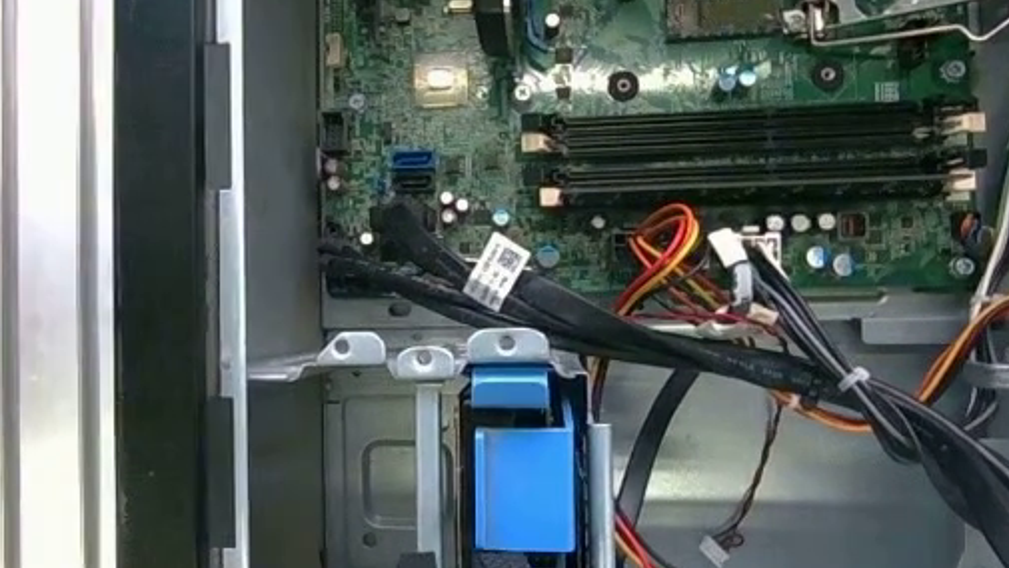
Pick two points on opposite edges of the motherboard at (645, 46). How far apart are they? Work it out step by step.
True size ~ 24.2 cm
Edges: (322, 46), (968, 46)
Size in pixels = 968 - 322 = 646 px
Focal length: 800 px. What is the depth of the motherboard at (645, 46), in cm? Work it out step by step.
Distance from the camera = focal length * true size / size in pixels = 800 * 24.2 / 646 = 30.0 cm
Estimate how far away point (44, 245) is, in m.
0.36
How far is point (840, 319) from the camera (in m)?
0.30
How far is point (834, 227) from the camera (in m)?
0.29
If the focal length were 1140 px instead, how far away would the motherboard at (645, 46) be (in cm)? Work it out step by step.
Distance from the camera = focal length * true size / size in pixels = 1140 * 24.2 / 646 = 42.7 cm
